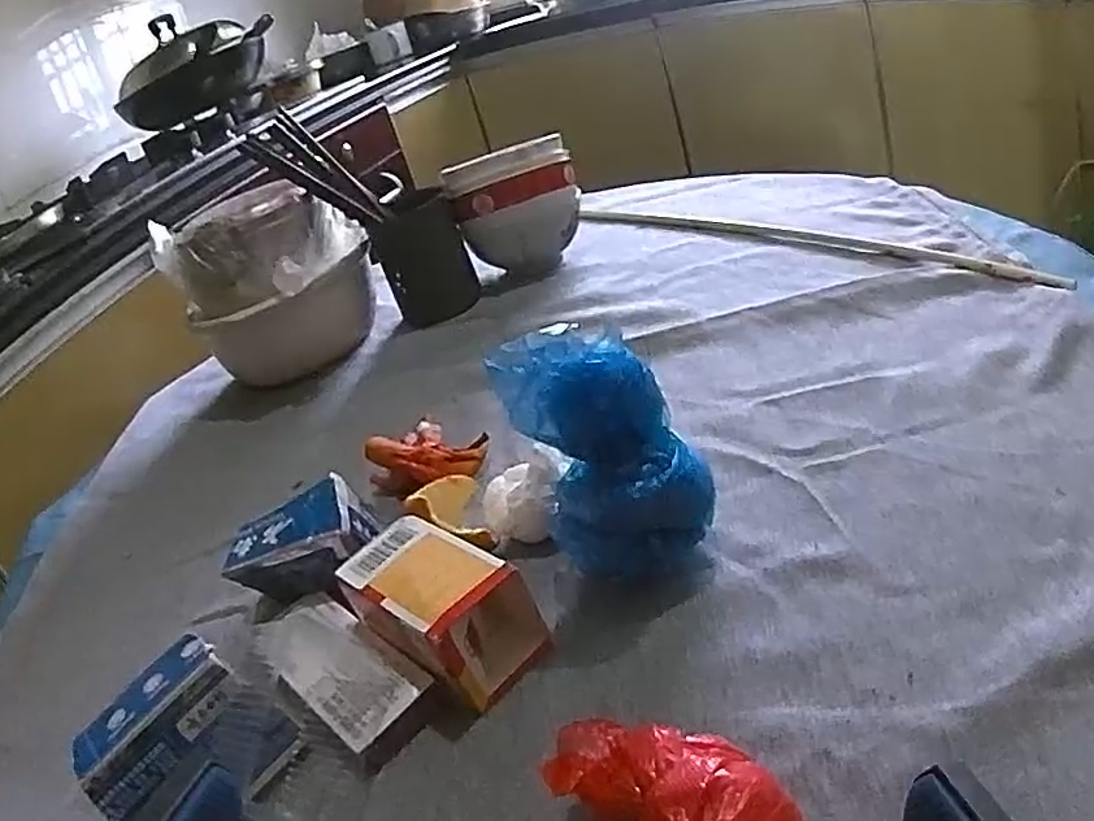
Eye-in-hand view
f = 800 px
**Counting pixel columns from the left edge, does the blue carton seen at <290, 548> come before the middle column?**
yes

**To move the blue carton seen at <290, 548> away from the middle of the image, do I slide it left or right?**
left

